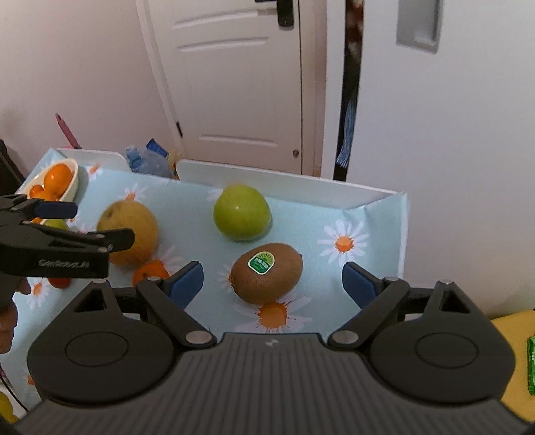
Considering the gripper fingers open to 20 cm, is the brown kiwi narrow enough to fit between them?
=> yes
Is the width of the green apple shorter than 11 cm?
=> yes
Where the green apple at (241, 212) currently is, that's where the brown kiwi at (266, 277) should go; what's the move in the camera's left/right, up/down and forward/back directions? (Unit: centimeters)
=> left 2.4, up 5.0, forward 3.7
